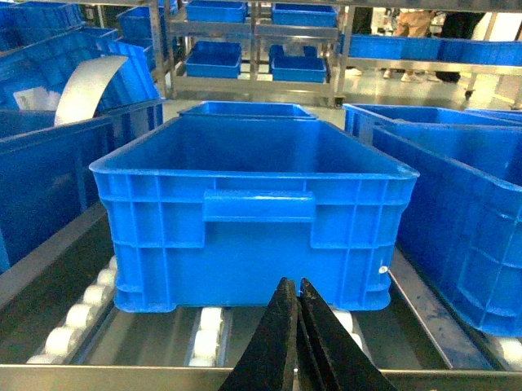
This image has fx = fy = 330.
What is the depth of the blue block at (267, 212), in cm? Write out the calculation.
Real size ≈ 28.5 cm
Endpoints: (108, 215), (401, 211)
Size in pixels = √((401 − 108)² + (215 − 211)²) = 293 px
Depth = focal length × real size ÷ size in pixels = 330 × 28.5 ÷ 293 = 32.1 cm
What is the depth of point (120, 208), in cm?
31.0
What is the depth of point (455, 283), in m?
0.378
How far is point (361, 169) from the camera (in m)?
0.448
